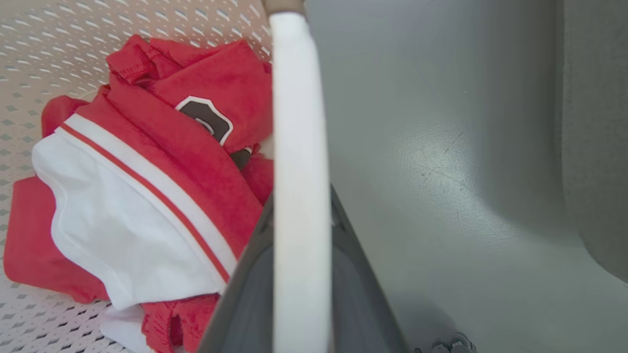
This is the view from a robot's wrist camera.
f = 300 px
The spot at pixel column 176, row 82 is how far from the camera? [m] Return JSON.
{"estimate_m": 0.173}
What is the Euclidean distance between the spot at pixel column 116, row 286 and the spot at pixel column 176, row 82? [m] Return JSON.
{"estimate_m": 0.133}
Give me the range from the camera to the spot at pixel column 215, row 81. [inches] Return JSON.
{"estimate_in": 6.8}
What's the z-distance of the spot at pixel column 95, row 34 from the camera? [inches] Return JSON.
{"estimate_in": 6.9}
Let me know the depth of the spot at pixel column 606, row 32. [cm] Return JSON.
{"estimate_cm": 17.8}
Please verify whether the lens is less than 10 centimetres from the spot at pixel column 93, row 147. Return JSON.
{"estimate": false}
